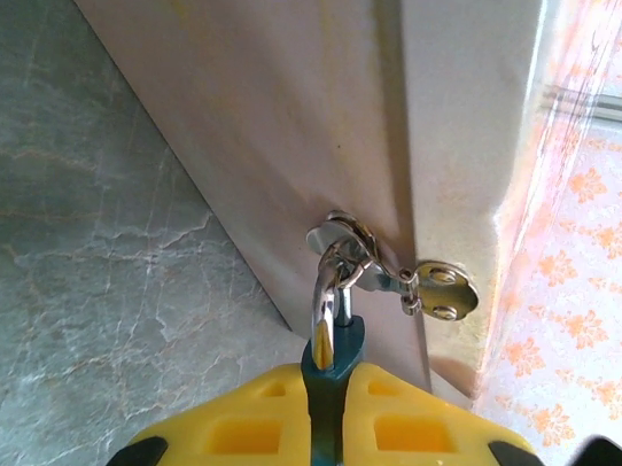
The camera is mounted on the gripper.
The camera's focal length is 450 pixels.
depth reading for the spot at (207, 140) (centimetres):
10.1
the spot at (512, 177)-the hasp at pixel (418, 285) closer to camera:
spot at (512, 177)
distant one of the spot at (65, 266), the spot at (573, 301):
spot at (573, 301)
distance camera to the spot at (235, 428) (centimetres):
7.2
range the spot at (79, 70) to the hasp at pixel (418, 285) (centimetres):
8.0
